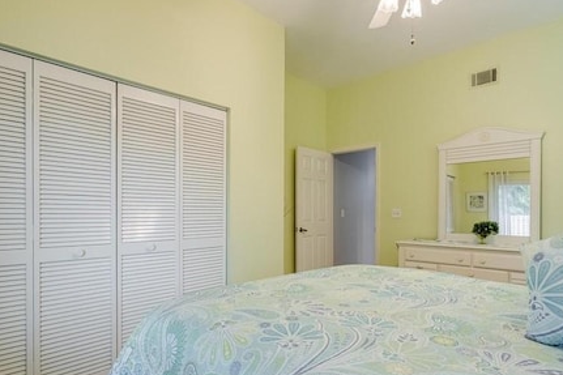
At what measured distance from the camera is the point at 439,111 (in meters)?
3.91

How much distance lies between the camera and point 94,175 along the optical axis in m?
2.23

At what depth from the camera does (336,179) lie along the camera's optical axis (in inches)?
210

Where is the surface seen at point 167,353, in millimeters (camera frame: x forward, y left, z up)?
(1054, 349, -512)

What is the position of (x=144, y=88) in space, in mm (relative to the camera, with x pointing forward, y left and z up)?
(2510, 944, 674)

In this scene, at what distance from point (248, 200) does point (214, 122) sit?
712mm

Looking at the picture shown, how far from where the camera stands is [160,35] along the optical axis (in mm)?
2569

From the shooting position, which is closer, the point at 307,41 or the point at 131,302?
the point at 131,302

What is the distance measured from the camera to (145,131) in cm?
250

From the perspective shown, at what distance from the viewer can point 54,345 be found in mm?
1993

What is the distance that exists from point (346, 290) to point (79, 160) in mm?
1756

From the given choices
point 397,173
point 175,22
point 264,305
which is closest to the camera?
point 264,305

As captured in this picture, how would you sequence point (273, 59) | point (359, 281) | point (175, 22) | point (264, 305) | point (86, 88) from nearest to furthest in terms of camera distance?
1. point (264, 305)
2. point (359, 281)
3. point (86, 88)
4. point (175, 22)
5. point (273, 59)

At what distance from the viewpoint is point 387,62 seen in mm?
4141

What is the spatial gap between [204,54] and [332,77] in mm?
2234

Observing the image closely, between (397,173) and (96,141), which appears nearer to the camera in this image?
(96,141)

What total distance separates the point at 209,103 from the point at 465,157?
2.62 meters

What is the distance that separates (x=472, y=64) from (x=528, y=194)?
144cm

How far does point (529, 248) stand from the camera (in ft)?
3.52

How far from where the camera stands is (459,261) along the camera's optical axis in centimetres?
329

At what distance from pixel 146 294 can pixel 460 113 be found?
11.4 feet

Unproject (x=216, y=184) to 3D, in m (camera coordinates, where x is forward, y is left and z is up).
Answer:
(2.88, 0.53, 0.01)

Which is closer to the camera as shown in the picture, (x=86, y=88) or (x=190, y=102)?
(x=86, y=88)
